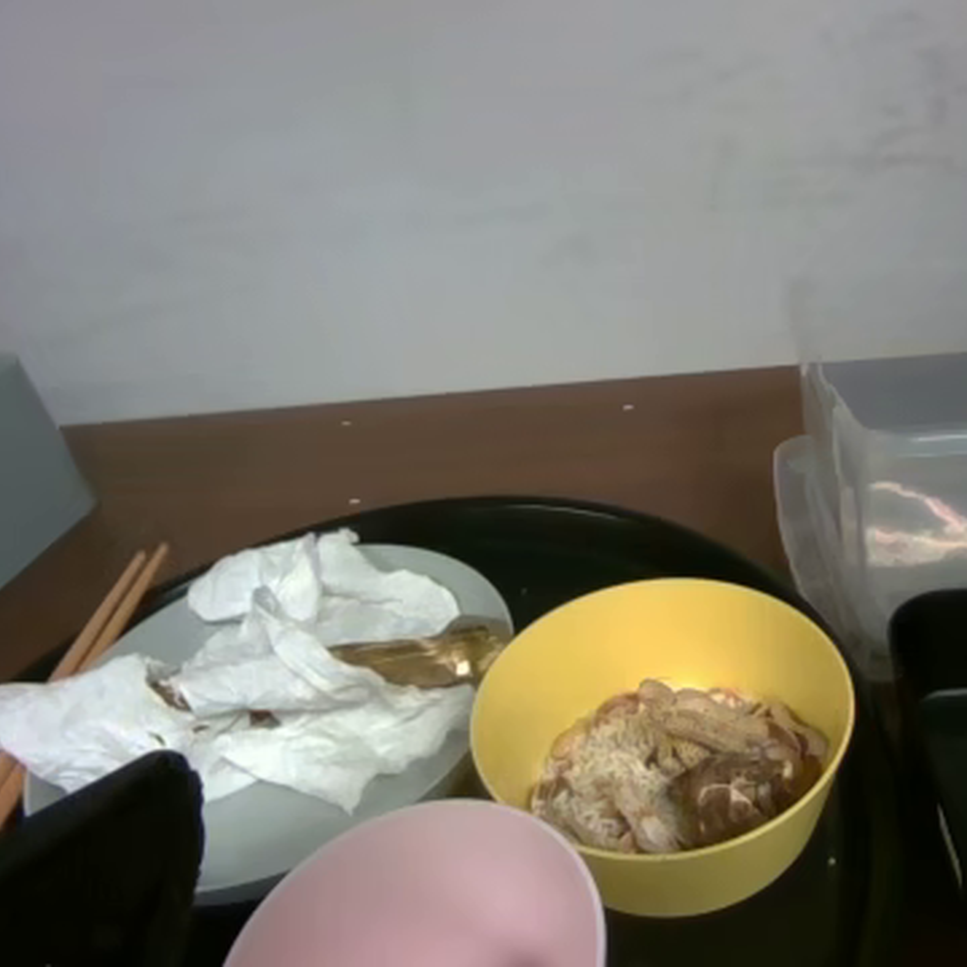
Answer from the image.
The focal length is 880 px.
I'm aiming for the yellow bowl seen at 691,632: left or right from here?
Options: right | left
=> right
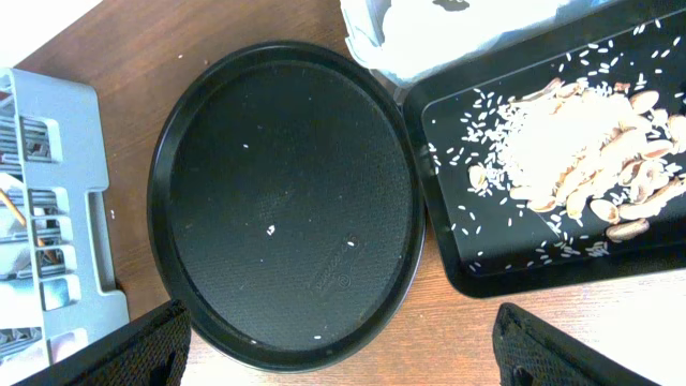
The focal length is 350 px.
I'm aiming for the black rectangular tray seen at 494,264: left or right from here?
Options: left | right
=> right
